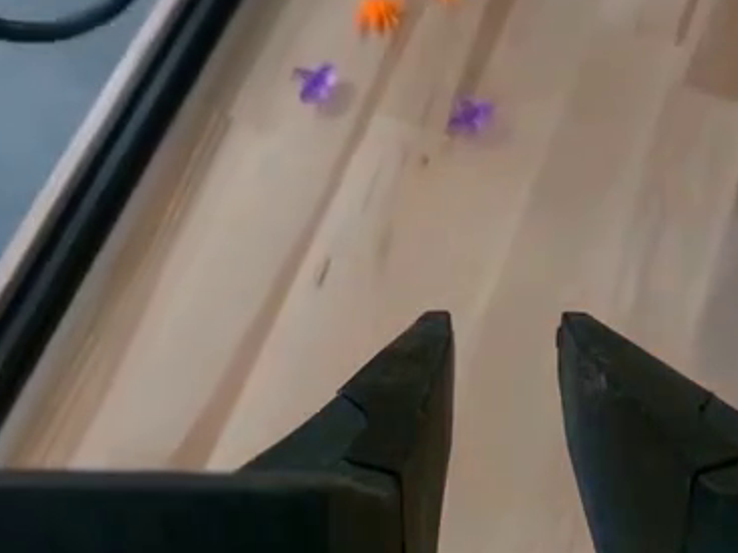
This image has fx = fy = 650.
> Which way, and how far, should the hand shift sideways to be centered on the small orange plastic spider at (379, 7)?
That's 5.0 centimeters to the left.
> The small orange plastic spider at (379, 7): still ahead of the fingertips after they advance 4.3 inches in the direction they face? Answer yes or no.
Yes
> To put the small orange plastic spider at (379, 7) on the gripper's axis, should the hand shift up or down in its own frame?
It's up.
